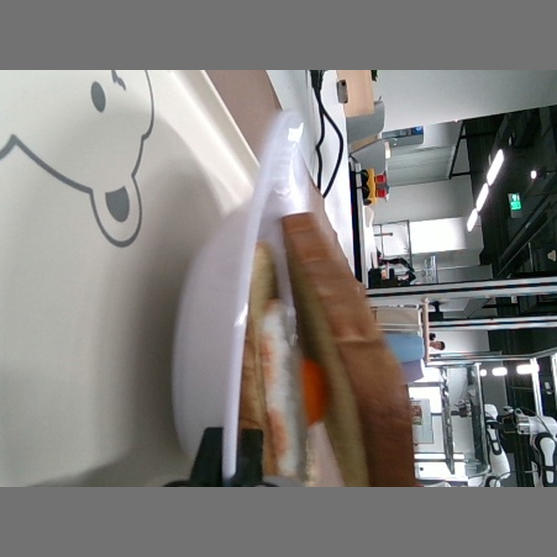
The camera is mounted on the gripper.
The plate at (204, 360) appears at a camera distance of 16.9 cm.
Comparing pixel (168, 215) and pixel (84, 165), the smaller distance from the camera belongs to pixel (84, 165).
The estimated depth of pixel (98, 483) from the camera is 15.3 cm.
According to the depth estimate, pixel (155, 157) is 21.4 cm from the camera.
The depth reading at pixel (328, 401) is 19.2 cm.
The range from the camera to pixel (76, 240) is 15.5 cm.
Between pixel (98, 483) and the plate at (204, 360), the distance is 5.3 cm.
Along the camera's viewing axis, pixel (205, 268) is 18.5 cm out.
